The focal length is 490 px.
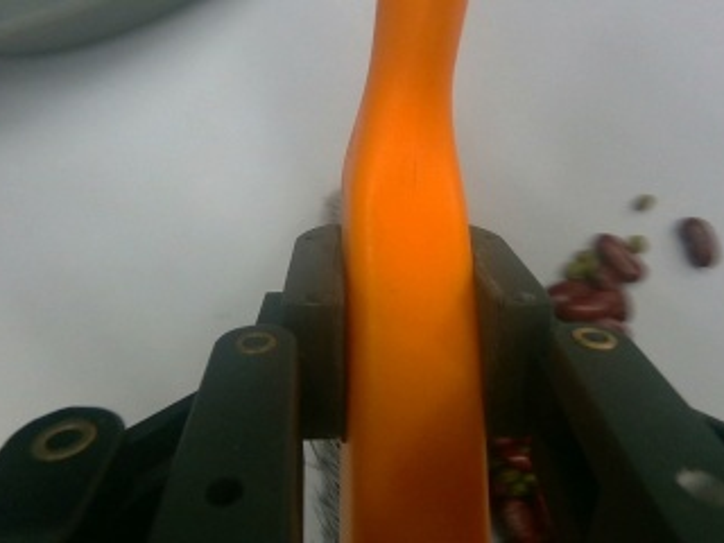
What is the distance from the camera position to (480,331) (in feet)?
0.255

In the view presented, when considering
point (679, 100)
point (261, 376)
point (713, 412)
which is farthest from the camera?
point (679, 100)

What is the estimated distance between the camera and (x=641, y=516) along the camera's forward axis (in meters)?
0.047

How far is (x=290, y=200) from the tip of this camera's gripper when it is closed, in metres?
0.064

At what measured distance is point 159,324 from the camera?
15.4cm

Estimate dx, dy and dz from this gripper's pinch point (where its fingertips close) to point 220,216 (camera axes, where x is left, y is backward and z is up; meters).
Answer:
(0.054, -0.048, 0.025)

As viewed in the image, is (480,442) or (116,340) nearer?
(480,442)

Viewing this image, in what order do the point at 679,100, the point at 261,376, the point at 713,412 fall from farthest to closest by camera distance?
the point at 679,100 > the point at 713,412 > the point at 261,376

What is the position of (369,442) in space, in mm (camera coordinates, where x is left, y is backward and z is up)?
(-1, -74, -26)

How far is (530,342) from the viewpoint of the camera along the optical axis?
0.074 meters

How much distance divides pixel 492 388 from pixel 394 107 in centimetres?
4.5

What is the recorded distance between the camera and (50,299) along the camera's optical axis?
159 mm

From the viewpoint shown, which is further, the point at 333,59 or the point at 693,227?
the point at 333,59

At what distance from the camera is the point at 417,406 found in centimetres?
7.4

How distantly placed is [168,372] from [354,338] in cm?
9.6

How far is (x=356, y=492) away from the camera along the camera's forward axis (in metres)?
0.073

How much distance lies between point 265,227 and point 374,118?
0.093m

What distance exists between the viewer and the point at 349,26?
172 millimetres

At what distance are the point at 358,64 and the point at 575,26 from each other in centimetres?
7.4

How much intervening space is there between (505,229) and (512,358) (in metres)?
0.084

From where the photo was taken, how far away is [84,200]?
16.6 cm

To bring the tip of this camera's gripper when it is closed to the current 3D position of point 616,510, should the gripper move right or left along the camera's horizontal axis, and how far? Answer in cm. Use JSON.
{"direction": "right", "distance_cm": 1.9}

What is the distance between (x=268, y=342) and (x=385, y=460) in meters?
0.025

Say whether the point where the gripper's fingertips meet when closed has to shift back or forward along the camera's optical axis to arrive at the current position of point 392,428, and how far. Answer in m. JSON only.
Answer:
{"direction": "back", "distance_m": 0.039}

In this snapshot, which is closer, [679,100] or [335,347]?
[335,347]

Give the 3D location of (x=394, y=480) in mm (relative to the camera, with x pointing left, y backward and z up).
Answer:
(-5, -72, -31)

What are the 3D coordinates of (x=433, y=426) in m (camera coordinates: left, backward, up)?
(-0.011, -0.074, -0.023)
